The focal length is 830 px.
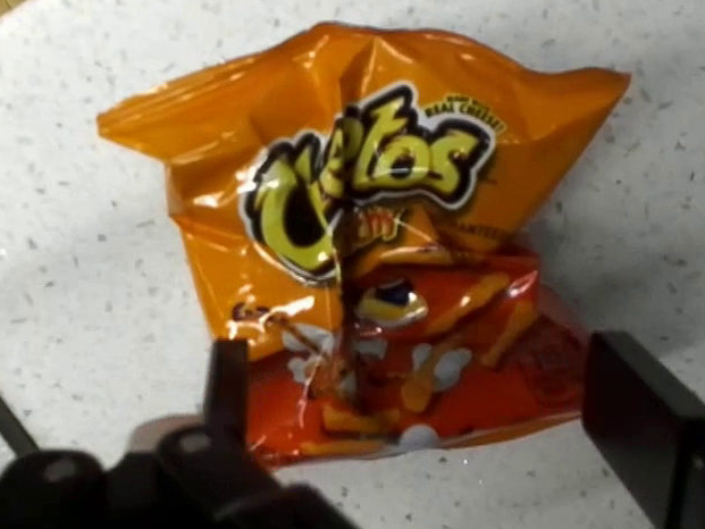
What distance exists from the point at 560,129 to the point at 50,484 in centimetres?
12.6

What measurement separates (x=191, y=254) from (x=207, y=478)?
0.327ft

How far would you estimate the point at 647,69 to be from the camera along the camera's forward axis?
229 mm

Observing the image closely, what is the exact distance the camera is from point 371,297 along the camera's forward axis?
0.19m

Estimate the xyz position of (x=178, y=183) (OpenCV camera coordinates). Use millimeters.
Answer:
(-39, -18, 185)

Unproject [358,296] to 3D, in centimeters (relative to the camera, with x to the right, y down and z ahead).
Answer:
(0.1, 0.8, 19.4)

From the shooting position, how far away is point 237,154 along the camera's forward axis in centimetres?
18.4

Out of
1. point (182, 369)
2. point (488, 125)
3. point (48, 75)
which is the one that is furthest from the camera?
point (182, 369)

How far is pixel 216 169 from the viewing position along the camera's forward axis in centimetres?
18.4

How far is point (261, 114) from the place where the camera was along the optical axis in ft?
0.61

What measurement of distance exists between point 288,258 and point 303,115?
0.03 metres

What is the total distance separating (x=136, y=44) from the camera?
0.711ft

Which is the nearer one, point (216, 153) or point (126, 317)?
point (216, 153)

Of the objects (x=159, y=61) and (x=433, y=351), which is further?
(x=159, y=61)

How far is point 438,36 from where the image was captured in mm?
189

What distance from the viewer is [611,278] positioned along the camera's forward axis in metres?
0.24

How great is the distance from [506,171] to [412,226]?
0.92 inches

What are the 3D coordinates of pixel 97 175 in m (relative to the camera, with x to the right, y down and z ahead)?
(-0.071, -0.025, 0.224)

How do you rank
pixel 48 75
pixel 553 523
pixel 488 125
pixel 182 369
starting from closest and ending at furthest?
pixel 488 125, pixel 48 75, pixel 182 369, pixel 553 523

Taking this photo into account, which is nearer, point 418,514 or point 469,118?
point 469,118

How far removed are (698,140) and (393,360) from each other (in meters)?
0.11

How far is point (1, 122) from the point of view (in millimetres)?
219

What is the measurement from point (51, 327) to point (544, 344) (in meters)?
0.14
